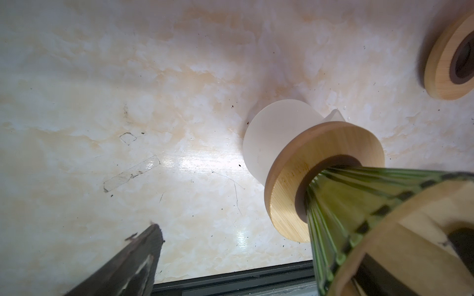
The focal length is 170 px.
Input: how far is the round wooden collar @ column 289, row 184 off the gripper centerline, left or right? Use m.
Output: 0.036 meters to the right
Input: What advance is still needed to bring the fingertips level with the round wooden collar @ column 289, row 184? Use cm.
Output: 2.9 centimeters
